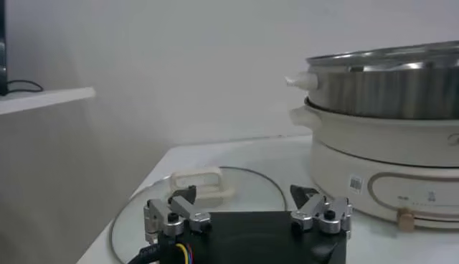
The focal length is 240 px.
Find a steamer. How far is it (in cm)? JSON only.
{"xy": [391, 137], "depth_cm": 28.0}
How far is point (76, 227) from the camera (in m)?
0.855
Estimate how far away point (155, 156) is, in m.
0.747
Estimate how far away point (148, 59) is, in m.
0.658
